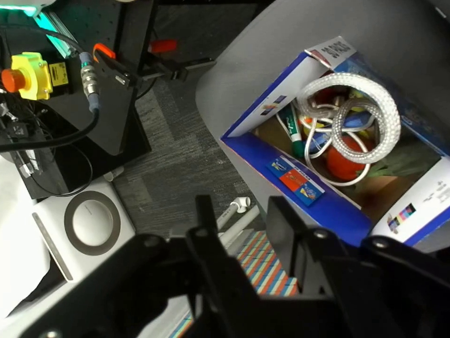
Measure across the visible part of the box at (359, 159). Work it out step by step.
Real size ≈ 24.9 cm
Edges: (274, 81), (435, 229)
Apparent size = √((435 - 274)² + (229 - 81)²) = 219 px
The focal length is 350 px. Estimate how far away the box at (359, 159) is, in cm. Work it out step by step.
Depth = focal length · real size / apparent size = 350 · 24.9 / 219 = 39.8 cm
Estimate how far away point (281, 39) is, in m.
0.612
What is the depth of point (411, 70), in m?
0.522
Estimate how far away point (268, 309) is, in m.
0.084
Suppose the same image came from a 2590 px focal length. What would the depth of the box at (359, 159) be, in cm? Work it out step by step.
Depth = focal length · real size / apparent size = 2590 · 24.9 / 219 = 294.5 cm
